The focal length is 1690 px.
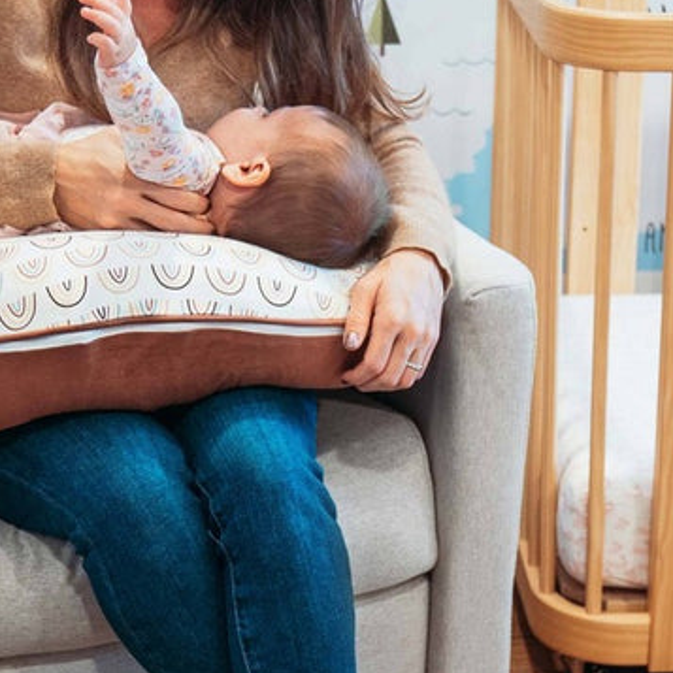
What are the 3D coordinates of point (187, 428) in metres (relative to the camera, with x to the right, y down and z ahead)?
(-0.13, 0.08, 1.50)

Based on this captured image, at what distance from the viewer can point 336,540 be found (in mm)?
1425

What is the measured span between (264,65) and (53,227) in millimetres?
299

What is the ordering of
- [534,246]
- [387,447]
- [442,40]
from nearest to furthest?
[387,447] → [534,246] → [442,40]

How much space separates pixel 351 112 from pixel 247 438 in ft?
1.44

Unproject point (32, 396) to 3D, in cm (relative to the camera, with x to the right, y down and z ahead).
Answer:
(-26, 5, 144)

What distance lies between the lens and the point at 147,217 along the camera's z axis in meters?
1.50

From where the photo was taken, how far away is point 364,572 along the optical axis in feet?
5.14

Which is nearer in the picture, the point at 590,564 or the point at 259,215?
the point at 259,215

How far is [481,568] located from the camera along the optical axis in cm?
164

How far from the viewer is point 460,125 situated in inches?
105

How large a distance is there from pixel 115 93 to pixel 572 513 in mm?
798

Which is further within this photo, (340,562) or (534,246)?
(534,246)

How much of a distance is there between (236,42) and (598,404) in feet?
1.77

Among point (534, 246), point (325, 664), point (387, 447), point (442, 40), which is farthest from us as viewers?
point (442, 40)

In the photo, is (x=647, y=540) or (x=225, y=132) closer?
(x=225, y=132)

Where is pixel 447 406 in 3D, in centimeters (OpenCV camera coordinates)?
(11, 7, 161)

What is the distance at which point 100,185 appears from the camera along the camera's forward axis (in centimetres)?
150

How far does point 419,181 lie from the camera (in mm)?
1709

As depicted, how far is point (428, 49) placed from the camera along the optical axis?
8.58 feet

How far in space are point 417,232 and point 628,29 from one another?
1.00 ft

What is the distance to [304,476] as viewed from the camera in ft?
4.71

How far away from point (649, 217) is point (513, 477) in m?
1.17
